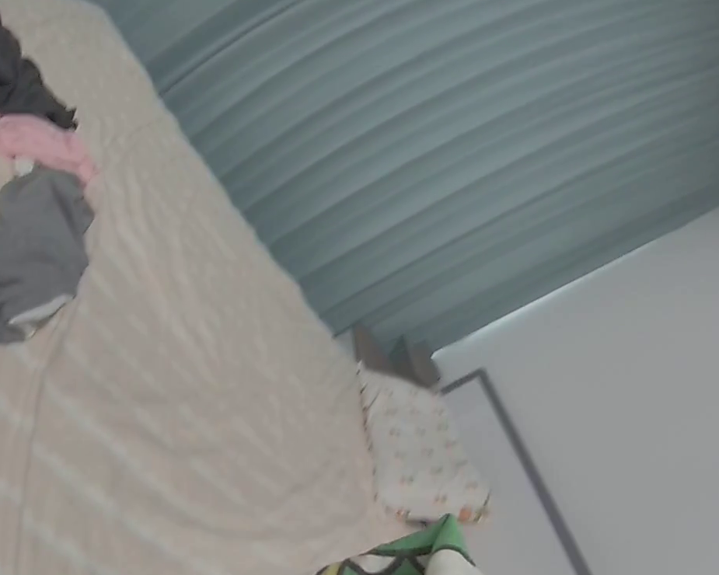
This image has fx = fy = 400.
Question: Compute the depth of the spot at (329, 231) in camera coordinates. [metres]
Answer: 1.80 metres

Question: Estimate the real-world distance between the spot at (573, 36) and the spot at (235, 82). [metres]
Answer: 1.35 metres

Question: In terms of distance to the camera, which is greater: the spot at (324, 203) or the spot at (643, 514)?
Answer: the spot at (324, 203)

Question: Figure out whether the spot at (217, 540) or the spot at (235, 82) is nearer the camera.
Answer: the spot at (217, 540)

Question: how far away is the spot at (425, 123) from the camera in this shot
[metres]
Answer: 1.63 metres

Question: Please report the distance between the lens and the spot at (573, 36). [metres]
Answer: 1.46 metres

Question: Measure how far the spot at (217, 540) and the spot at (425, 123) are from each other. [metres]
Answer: 1.58 metres

